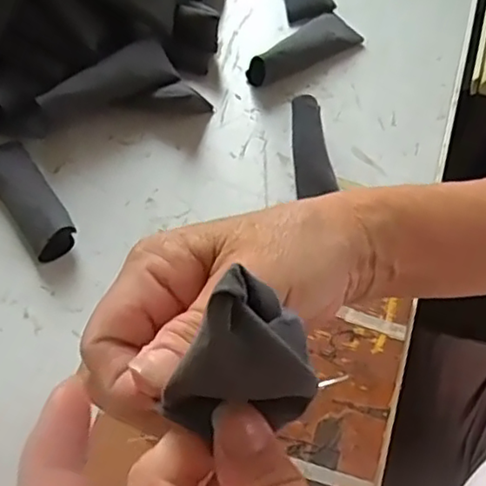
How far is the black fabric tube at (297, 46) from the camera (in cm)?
52.8
